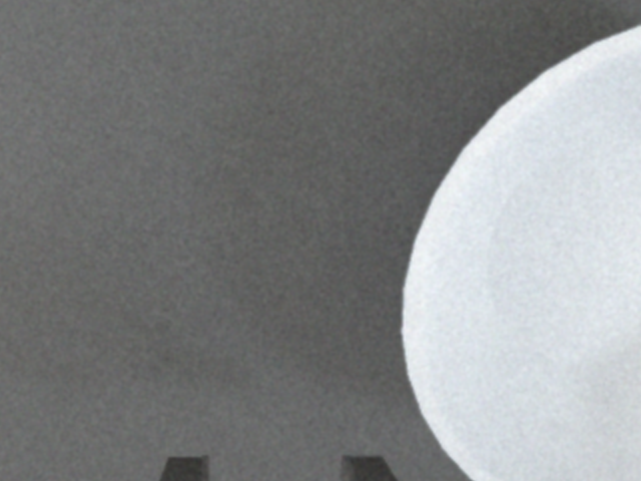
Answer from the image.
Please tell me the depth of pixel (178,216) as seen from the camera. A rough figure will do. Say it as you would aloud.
fourteen centimetres
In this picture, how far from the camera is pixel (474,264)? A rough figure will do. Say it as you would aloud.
fifteen centimetres
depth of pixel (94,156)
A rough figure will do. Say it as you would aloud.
fourteen centimetres
